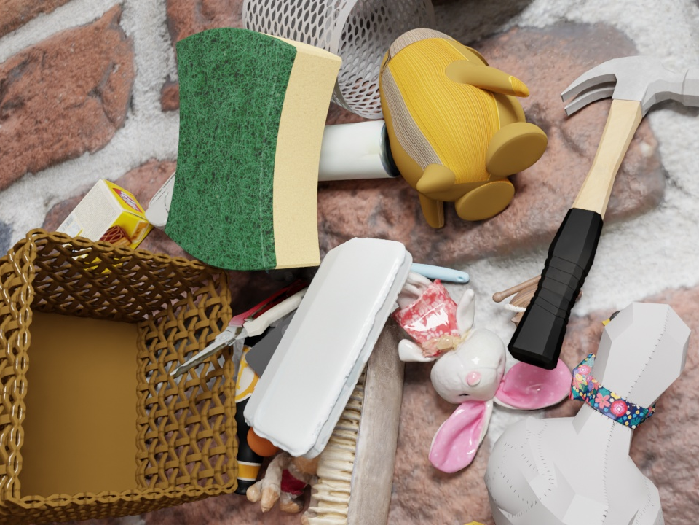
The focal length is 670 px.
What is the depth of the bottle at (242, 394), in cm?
74.5
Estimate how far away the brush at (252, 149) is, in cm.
73.4
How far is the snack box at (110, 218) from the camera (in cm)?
93.7
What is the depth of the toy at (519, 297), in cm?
64.9
